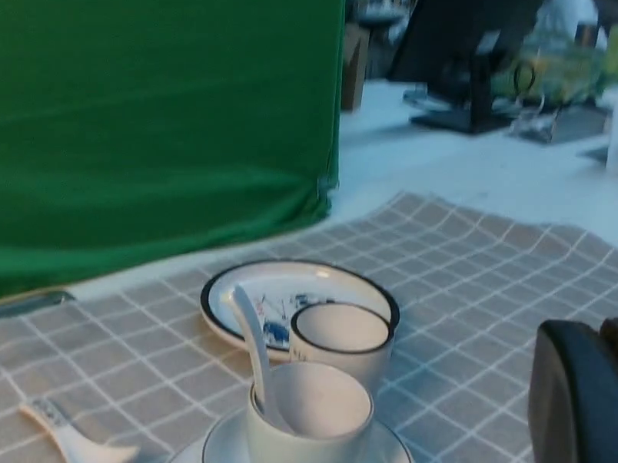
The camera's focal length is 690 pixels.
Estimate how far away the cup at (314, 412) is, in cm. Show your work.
Physical size: about 7.2 cm
Opposite edges: (247, 412), (373, 412)
Size in the image = 373 - 247 = 126 px
Depth = focal length * physical size / size in the image = 690 * 7.2 / 126 = 39.4 cm
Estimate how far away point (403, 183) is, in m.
1.195
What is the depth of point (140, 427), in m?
0.503
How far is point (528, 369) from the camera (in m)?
0.640
